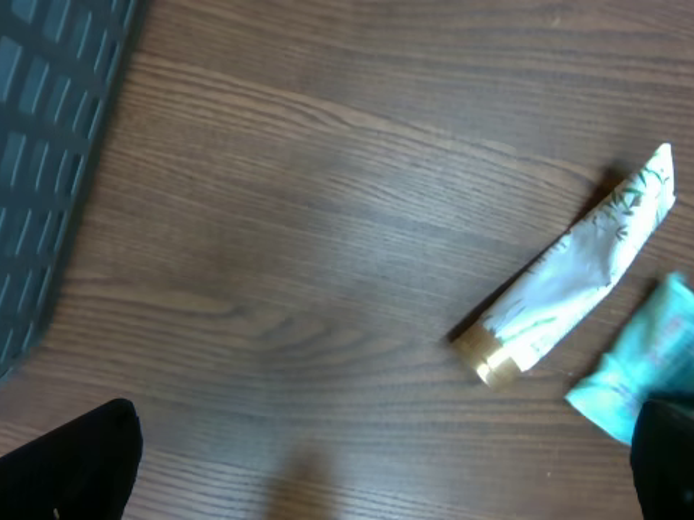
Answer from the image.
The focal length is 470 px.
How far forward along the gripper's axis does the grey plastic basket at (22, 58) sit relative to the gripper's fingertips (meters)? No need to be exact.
Approx. 0.16 m.

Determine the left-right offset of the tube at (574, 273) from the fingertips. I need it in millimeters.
Looks like 141 mm to the right.

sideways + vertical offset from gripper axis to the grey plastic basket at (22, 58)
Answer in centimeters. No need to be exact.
The gripper should go 16 cm to the left and 6 cm up.

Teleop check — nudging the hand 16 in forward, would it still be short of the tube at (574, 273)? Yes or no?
no

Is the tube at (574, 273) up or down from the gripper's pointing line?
In gripper coordinates, the vertical direction toward the tube at (574, 273) is down.

